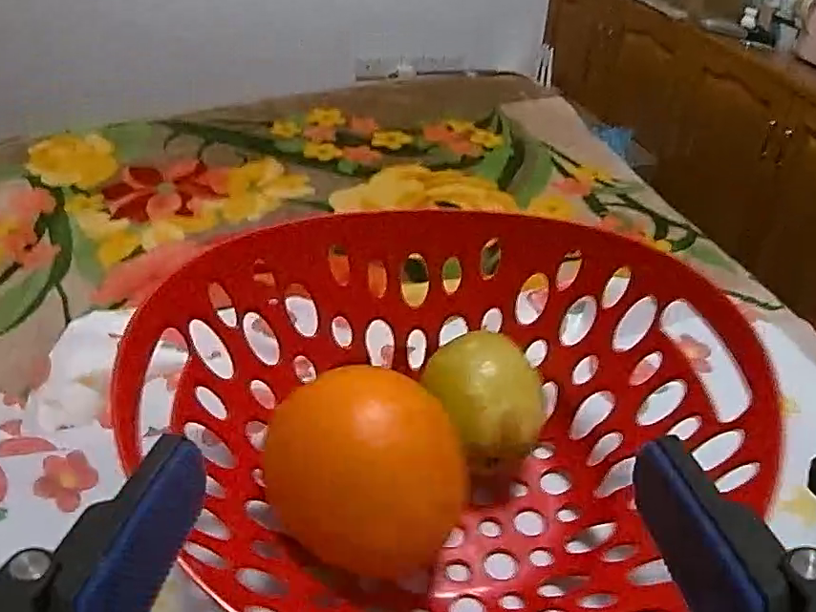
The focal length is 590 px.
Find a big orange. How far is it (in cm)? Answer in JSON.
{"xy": [366, 479], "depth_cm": 18.9}
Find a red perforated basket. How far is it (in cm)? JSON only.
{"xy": [547, 591], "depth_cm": 21.9}
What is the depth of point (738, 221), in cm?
147.2
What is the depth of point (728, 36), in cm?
143.0
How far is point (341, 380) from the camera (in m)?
0.215
